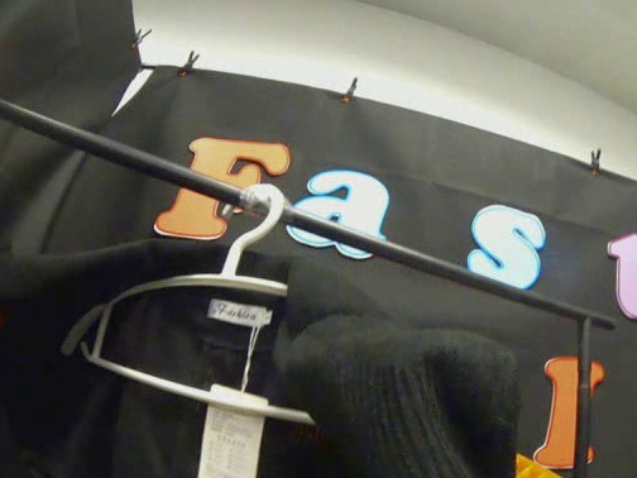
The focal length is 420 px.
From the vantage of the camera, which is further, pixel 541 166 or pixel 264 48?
pixel 264 48

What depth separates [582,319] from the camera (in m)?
0.41

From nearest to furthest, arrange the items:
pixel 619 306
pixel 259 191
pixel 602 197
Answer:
pixel 259 191 < pixel 619 306 < pixel 602 197

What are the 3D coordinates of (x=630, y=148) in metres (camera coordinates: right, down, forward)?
(1.522, -0.573, 1.558)

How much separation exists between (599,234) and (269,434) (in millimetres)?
1028

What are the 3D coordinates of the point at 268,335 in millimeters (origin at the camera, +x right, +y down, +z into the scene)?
(-41, 80, 300)

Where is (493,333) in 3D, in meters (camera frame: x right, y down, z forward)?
(0.364, 0.231, 0.779)

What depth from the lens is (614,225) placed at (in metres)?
0.91

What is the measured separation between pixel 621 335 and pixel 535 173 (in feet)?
1.84

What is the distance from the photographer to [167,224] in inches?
36.48

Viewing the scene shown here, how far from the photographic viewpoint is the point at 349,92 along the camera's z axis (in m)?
1.13

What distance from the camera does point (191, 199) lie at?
957 millimetres

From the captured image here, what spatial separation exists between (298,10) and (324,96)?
0.87 meters

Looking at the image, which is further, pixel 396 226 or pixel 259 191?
pixel 396 226

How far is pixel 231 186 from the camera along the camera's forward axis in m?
0.36

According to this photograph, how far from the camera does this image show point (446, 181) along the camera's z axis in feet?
3.19

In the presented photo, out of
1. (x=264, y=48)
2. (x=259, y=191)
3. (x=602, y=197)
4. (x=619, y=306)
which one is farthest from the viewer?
(x=264, y=48)

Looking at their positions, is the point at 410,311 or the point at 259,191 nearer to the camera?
the point at 259,191

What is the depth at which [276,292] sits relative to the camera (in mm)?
302

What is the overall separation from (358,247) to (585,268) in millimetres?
782

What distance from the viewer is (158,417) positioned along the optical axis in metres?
0.30

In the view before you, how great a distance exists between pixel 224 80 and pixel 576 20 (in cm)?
170.2

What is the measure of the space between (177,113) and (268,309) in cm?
100.6
